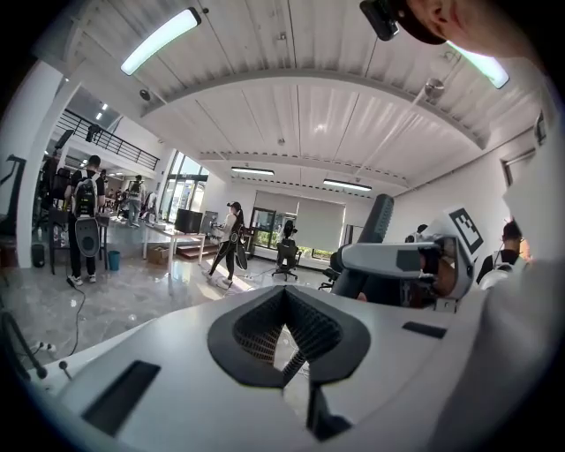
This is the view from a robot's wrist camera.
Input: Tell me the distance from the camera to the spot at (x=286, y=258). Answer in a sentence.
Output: The distance from the camera to the spot at (x=286, y=258) is 3.3 m.
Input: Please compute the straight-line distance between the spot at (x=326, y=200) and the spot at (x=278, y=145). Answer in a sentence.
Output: The Euclidean distance from the spot at (x=326, y=200) to the spot at (x=278, y=145) measures 2.8 m.
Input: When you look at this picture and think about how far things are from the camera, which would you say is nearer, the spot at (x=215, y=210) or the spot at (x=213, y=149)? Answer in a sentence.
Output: In this photo, of the spot at (x=215, y=210) and the spot at (x=213, y=149), the one closer to the camera is the spot at (x=213, y=149).
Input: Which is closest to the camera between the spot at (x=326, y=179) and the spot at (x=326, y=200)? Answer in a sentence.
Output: From the camera's viewpoint, the closer of the spot at (x=326, y=179) and the spot at (x=326, y=200) is the spot at (x=326, y=179).
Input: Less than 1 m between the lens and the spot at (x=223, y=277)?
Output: No.
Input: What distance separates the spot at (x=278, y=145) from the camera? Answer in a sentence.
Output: By my estimate, the spot at (x=278, y=145) is 2.5 m from the camera.
